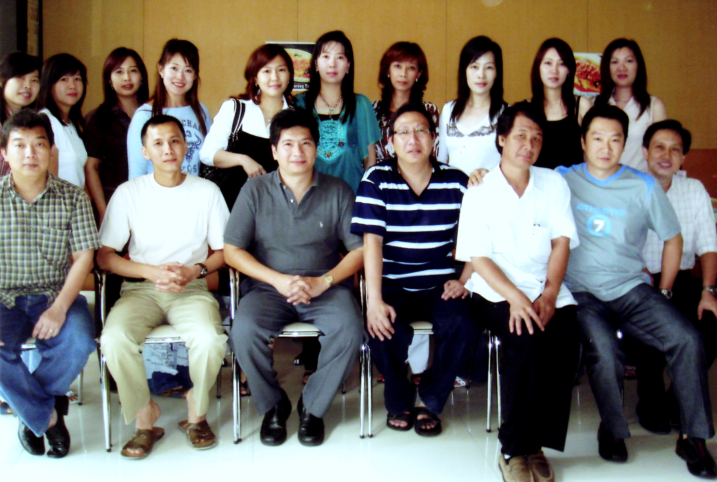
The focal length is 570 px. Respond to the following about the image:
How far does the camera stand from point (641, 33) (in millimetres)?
5691

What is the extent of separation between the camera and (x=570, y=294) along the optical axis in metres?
2.30

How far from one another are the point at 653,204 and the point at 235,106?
1.96 m

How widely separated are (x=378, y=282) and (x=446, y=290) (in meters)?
0.30

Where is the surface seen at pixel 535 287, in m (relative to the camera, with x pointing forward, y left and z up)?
(2.26, -0.70, -0.18)

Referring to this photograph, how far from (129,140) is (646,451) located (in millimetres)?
2684

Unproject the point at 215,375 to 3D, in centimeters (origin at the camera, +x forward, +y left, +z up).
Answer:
(226, 57, -53)

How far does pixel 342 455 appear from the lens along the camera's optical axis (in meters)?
2.22

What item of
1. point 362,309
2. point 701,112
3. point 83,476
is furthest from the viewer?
point 701,112

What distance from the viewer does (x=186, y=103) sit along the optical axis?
9.71 feet

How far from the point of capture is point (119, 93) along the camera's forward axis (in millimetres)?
3004

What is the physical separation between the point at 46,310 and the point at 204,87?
3759mm

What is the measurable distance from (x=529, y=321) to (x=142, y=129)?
183 centimetres

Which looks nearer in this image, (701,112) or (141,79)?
(141,79)

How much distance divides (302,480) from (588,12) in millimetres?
5351

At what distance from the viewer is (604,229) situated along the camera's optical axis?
2.39 metres

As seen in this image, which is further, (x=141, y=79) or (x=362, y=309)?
(x=141, y=79)

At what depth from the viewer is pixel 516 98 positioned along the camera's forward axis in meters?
5.74

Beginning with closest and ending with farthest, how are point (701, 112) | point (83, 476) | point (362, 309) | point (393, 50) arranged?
point (83, 476)
point (362, 309)
point (393, 50)
point (701, 112)

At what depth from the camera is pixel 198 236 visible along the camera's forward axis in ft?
8.25

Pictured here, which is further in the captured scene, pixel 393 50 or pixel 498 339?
pixel 393 50

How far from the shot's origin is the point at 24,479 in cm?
203

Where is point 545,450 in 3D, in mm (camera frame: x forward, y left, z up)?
(2285, -751, -837)
